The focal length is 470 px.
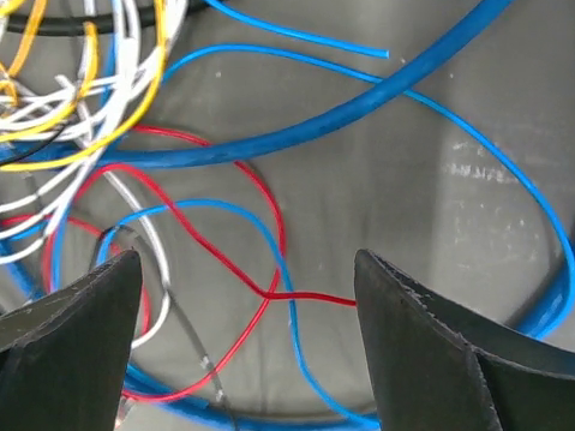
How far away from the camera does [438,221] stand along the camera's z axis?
0.151 metres

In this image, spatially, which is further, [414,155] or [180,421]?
[180,421]

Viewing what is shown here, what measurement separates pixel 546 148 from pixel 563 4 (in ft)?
0.128

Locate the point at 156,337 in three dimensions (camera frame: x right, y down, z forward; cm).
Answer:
(-5.2, 4.8, 18.5)

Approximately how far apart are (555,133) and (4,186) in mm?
191

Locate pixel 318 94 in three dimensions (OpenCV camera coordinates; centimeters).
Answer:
(1.0, -3.8, 14.6)

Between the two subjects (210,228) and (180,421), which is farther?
(180,421)

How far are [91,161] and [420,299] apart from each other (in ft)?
0.374

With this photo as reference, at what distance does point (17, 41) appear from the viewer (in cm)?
15.5

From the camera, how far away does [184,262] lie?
6.80 inches

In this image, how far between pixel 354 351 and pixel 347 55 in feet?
0.330

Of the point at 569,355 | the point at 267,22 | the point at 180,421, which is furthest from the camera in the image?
the point at 180,421

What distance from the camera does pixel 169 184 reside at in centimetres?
16.4

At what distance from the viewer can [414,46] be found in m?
0.137

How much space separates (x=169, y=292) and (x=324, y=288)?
0.193 feet

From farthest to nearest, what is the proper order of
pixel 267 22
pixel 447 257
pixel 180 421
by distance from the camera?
pixel 180 421, pixel 447 257, pixel 267 22

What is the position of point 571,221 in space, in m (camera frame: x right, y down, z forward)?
(0.084, 0.002, 0.144)

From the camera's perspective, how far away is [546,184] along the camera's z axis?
0.142m

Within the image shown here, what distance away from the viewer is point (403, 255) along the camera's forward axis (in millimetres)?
157

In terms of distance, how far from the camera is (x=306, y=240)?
0.162 metres

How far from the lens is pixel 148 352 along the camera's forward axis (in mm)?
188

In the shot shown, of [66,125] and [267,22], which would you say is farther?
[66,125]
